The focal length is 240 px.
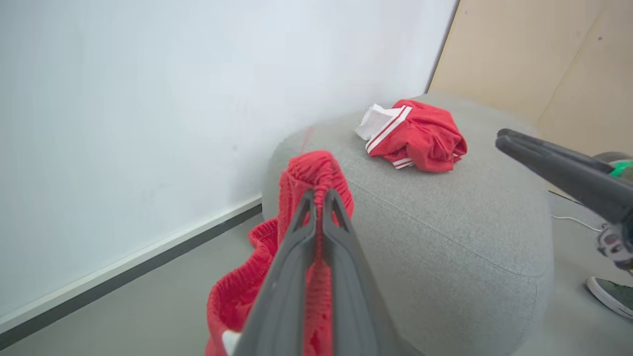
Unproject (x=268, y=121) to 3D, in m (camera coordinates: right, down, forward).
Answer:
(-0.126, -0.176, 0.622)

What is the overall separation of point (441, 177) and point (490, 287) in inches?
7.31

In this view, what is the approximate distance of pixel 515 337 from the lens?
1.060 feet

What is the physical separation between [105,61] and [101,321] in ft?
1.543

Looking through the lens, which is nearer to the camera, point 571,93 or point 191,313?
point 191,313

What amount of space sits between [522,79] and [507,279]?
1.219m

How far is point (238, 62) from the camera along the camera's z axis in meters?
0.485

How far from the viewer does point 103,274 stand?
457 mm

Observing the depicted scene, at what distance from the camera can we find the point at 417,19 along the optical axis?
36.74 inches

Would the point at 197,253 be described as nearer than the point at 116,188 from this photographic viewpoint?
No

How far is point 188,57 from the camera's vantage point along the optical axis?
410 millimetres

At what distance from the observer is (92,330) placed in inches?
16.67

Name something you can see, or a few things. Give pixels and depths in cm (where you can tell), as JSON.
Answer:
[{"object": "beige panel", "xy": [534, 49], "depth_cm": 101.4}, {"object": "shoe", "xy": [610, 294]}]

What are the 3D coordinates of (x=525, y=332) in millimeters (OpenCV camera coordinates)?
(293, 202, 320)

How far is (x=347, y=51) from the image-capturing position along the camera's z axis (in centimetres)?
71.7

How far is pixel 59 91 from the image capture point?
30.4 centimetres

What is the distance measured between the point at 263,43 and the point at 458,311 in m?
0.609

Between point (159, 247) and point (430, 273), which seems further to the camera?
point (159, 247)
